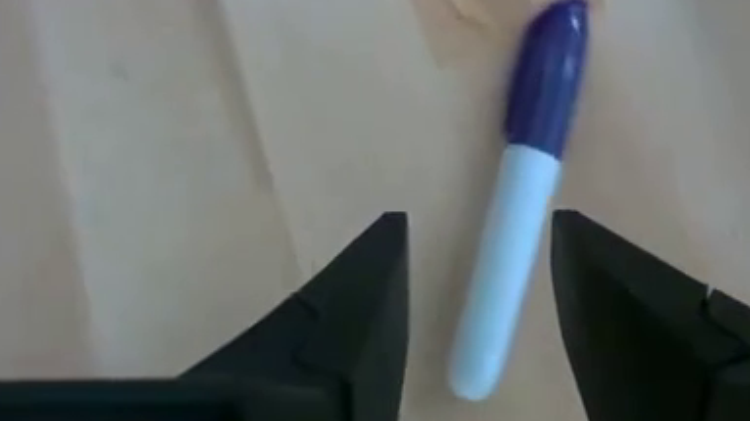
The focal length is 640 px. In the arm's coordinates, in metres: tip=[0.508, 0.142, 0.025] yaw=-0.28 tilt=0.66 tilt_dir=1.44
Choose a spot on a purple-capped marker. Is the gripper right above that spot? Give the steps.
Purple-capped marker: pixel (515, 208)
Where the gripper would land: (496, 262)
Gap right in the picture ≈ 0.004 m
Gap up in the picture ≈ 0.011 m
Picture right, in the arm's axes = (cos(yaw), sin(yaw)) = (cos(-0.28), sin(-0.28)) = (0.961, -0.276)
Picture up, in the arm's axes = (-sin(yaw), cos(yaw)) = (0.276, 0.961)
Move = gap right * picture right + gap up * picture up = 0.004 * (0.961, -0.276) + 0.011 * (0.276, 0.961) = (0.007, 0.009) m
Target = tip + move = (0.508, 0.142) + (0.007, 0.009) = (0.515, 0.151) m
Distance to move = sqrt(0.007^2 + 0.009^2) = 0.011 m
Lined up (within 0.02 m)? 0.011 < 0.02, so yes
